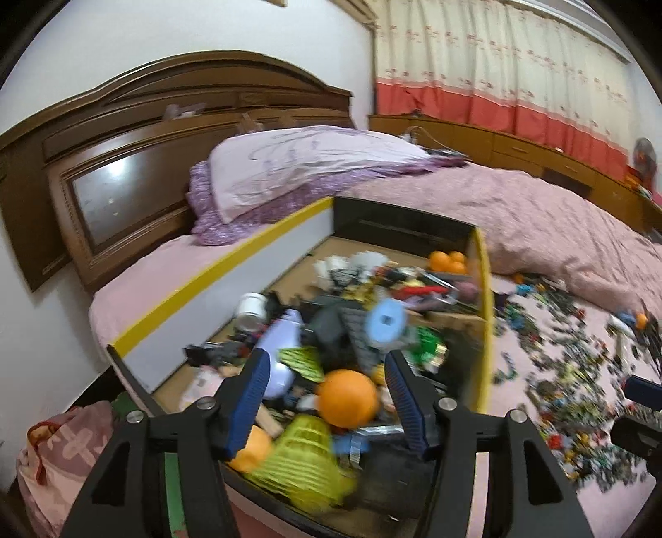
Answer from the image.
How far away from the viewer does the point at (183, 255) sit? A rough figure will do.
20 inches
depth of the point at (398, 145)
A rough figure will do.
25 inches
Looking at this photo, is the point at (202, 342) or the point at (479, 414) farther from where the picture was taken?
the point at (202, 342)
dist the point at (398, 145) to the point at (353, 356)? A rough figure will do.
27 inches
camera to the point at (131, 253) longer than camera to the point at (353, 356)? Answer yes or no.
yes
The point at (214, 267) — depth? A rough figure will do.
12 inches
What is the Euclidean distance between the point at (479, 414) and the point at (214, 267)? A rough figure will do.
12 inches
